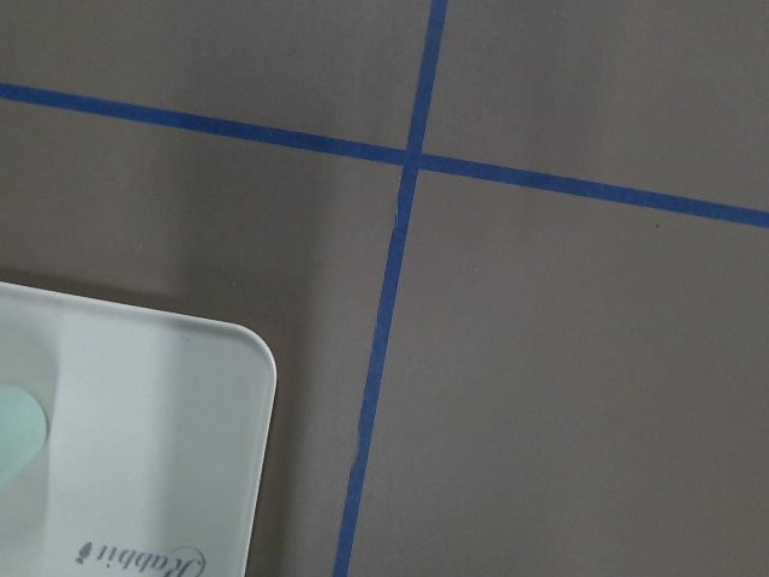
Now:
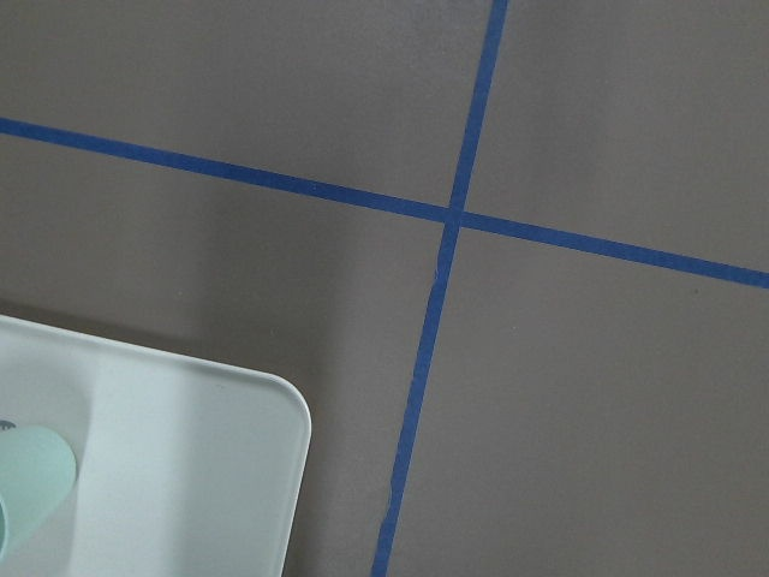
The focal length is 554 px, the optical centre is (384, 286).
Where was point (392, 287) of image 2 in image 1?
[353, 233]
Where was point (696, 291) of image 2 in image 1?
[658, 226]
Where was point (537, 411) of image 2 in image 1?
[502, 352]
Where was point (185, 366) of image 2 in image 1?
[150, 319]
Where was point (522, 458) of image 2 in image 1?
[488, 399]
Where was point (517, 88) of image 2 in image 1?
[472, 24]
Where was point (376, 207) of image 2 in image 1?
[334, 152]
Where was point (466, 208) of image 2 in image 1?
[424, 150]
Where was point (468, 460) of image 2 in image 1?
[435, 403]
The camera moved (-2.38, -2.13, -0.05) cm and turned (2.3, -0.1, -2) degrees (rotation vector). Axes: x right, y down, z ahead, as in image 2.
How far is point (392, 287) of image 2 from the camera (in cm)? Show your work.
Match in image 1: (353, 233)
Lens distortion: small
With the camera's turn undone = (353, 233) rotated by (-2.3, 0.1, 2) degrees = (356, 254)
Disparity in x = 356 - 392 = -36 px
Pixels from centre = 356 - 384 = -28 px
Depth = (focal length * move right - pixels from centre * move ahead) / disparity = (554 * (-2.38) - (-28) * (-0.05)) / (-36) = (-1318.52 - 1.4) / (-36) = -1319.92 / (-36) = 36.7 cm
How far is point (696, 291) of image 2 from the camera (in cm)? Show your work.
Match in image 1: (658, 226)
Lens distortion: small
With the camera's turn undone = (658, 226) rotated by (-2.3, 0.1, 2) degrees = (660, 258)
Disparity in x = 660 - 696 = -36 px
Pixels from centre = 660 - 384 = 276 px
Depth = (focal length * move right - pixels from centre * move ahead) / disparity = (554 * (-2.38) - 276 * (-0.05)) / (-36) = (-1318.52 - (-13.8)) / (-36) = -1304.72 / (-36) = 36.2 cm
